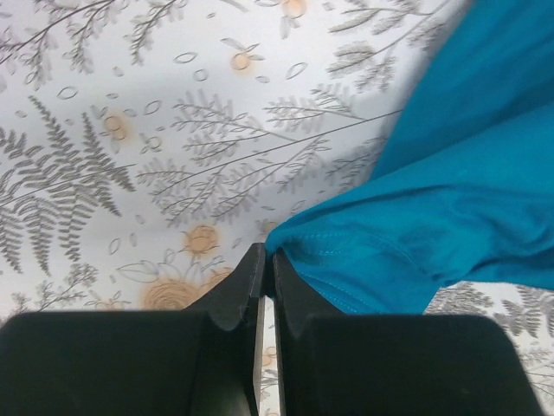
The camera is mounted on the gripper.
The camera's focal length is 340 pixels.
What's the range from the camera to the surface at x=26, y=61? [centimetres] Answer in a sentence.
Relative to the camera, the surface at x=26, y=61 sits at a depth of 17.4 centimetres.
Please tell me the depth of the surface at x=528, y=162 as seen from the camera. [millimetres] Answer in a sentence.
From the viewpoint of this photo, the surface at x=528, y=162 is 180 millimetres away.
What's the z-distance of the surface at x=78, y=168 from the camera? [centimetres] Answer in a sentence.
From the viewpoint of this photo, the surface at x=78, y=168 is 19.5 centimetres away.
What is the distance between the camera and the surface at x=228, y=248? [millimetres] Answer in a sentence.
The range from the camera to the surface at x=228, y=248 is 216 millimetres.
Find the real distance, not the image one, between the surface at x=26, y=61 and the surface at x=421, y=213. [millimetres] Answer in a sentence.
Going straight from the surface at x=26, y=61 to the surface at x=421, y=213 covers 224 millimetres.
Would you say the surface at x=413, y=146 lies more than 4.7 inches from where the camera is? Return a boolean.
True
